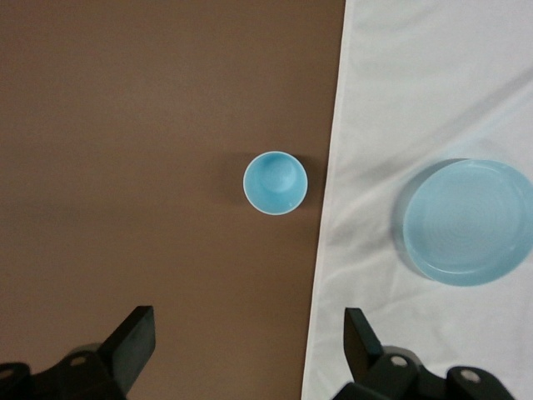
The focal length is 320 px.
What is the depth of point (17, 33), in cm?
44.8
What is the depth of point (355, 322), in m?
0.133
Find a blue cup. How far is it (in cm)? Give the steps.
Location: (276, 182)
Endpoints: (243, 183), (307, 183)
Apparent span = 307 - 243 = 64 px
Actual span ≈ 8.4 cm
Distance = focal length × actual span / apparent span = 320 × 8.4 / 64 = 42.0 cm
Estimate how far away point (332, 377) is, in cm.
53.6
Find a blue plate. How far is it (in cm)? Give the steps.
Location: (469, 221)
Endpoints: (463, 158), (463, 286)
Apparent span = 286 - 158 = 128 px
Actual span ≈ 18.9 cm
Distance = focal length × actual span / apparent span = 320 × 18.9 / 128 = 47.2 cm
